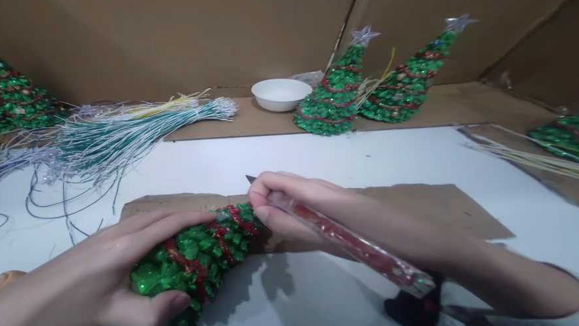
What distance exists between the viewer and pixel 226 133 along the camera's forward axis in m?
0.365

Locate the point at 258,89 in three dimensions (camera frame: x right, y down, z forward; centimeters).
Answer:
(-5.8, -19.6, 40.9)

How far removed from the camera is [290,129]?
400 mm

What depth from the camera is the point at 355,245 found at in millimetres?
132

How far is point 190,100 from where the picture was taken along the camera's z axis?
1.249 ft

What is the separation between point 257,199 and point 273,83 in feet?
1.162

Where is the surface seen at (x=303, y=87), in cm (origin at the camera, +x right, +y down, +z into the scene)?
(2.9, -20.5, 43.7)

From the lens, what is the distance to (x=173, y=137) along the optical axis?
0.343 m

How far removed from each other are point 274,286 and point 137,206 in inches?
7.73

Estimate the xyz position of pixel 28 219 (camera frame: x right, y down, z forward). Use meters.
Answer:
(-0.338, 0.107, 0.196)

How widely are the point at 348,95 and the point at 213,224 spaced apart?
0.983 ft

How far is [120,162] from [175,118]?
0.471 ft

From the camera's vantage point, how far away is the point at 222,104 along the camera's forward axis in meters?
0.377

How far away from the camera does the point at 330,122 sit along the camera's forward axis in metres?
0.378

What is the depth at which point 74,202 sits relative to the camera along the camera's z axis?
8.83 inches

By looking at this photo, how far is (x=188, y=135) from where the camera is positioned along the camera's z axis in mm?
347

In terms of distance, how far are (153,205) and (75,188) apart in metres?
0.136
